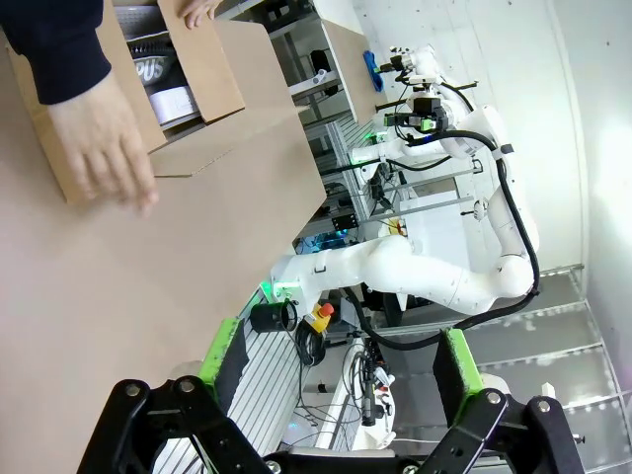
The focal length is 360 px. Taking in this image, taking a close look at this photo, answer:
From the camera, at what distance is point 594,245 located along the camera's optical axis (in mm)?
2619

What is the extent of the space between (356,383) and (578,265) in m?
3.169

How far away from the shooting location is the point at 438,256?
2.054 m

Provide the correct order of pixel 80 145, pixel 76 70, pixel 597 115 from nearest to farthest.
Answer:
1. pixel 76 70
2. pixel 80 145
3. pixel 597 115

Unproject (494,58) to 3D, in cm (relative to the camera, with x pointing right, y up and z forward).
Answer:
(152.4, 157.5, 252.5)

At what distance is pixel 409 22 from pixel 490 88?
90.8 cm

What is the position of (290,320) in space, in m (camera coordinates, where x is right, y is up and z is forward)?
(-0.068, -0.209, 0.943)

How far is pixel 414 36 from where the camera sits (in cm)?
268.1

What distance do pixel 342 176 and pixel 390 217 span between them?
36.1 centimetres

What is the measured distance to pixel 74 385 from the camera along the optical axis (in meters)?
0.348

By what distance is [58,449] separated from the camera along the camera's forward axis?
29.7cm

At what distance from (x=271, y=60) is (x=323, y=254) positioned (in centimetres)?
58.7

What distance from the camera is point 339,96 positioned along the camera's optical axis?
3.073 meters

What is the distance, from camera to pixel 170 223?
1.820 feet

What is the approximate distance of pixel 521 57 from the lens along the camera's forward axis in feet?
7.954

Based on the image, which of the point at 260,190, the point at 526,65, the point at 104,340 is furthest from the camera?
the point at 526,65

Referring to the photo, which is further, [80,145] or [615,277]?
[615,277]

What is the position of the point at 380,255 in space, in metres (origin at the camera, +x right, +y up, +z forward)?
(0.156, -0.031, 0.861)

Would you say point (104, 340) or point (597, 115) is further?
point (597, 115)

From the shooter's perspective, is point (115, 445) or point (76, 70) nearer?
point (115, 445)

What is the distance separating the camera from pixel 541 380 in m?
2.315

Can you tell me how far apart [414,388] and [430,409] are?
250mm

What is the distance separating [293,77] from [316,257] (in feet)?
8.451
